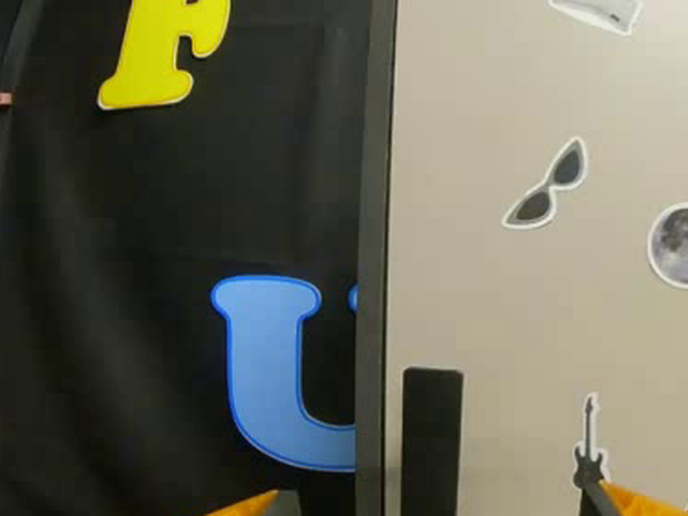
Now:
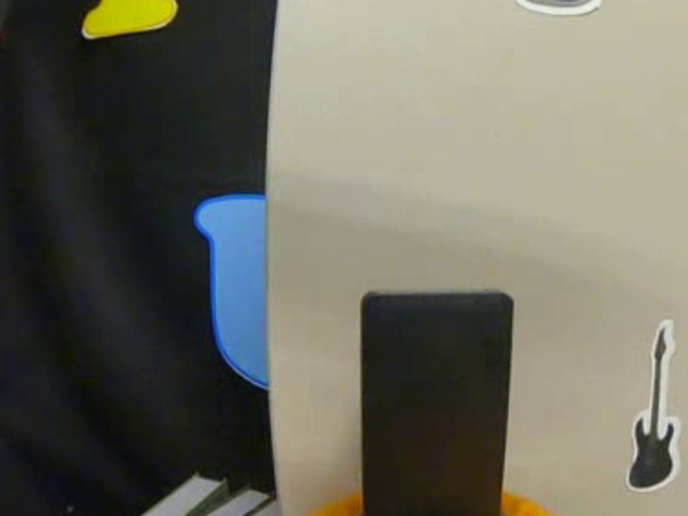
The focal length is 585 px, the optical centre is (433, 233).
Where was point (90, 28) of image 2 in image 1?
[106, 98]
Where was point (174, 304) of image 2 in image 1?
[190, 374]
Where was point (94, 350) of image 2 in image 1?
[109, 413]
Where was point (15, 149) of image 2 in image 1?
[30, 214]
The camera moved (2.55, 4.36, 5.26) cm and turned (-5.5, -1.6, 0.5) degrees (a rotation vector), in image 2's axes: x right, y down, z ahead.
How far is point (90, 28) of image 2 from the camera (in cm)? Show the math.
Same point in image 1: (106, 98)
Lens distortion: too large to triangulate
Depth ≈ 72.2 cm
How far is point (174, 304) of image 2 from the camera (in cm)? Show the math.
Same point in image 1: (190, 374)
Lens distortion: too large to triangulate
Depth ≈ 68.8 cm
